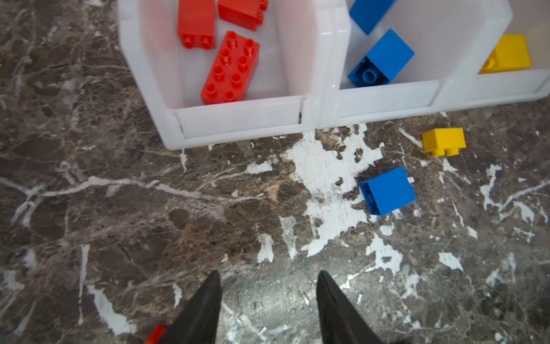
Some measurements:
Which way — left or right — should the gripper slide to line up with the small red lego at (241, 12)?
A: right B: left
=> B
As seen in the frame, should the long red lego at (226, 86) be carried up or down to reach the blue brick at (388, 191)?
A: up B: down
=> B
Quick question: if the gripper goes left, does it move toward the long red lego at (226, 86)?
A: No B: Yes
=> B
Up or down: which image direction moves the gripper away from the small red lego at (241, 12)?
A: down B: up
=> A
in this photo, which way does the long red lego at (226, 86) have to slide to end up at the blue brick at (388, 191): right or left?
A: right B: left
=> A
